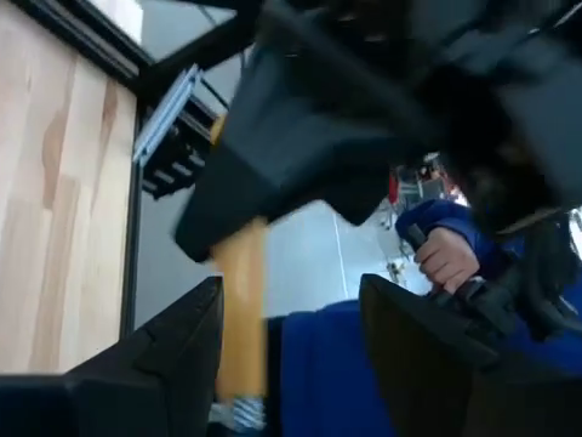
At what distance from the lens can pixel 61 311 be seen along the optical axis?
0.358 m

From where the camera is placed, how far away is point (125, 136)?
1.668 ft

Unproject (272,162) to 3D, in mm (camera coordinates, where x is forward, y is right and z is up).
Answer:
(120, -6, 17)

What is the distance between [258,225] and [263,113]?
0.035 meters

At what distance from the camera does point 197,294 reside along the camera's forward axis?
0.090m

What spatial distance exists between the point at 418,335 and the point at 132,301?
426mm

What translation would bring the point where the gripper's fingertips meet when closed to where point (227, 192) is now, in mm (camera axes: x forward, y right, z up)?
(11, -20, 28)

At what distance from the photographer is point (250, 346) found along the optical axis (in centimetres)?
11.9

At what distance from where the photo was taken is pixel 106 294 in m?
0.410

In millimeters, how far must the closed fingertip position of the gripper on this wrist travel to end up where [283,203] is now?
37

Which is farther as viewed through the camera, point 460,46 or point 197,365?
point 460,46

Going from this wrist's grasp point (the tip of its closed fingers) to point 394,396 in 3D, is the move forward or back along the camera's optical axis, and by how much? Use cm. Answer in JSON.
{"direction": "back", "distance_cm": 2.3}

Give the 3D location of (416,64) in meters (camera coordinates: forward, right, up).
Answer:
(0.113, 0.035, 0.043)

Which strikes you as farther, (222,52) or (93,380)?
(222,52)

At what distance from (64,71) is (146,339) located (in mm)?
491

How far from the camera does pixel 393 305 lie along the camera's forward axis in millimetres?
86

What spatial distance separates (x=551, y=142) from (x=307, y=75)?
7.7 cm

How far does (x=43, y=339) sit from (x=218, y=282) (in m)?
0.326

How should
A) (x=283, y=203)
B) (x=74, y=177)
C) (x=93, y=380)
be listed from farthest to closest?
(x=74, y=177)
(x=283, y=203)
(x=93, y=380)

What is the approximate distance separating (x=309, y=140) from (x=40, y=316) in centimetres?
34.0

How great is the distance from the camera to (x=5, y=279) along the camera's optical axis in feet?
1.048

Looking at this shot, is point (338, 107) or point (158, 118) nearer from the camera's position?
point (338, 107)

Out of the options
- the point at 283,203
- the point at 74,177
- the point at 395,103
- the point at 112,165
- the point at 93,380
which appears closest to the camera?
the point at 93,380

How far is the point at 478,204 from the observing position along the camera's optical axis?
15.4 cm

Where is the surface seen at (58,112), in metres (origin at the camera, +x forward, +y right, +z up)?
(0.421, -0.263, 0.120)

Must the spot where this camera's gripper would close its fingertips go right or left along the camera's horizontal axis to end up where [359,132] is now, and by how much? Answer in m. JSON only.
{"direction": "right", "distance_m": 0.020}

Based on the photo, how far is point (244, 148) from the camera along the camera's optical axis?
0.396 ft
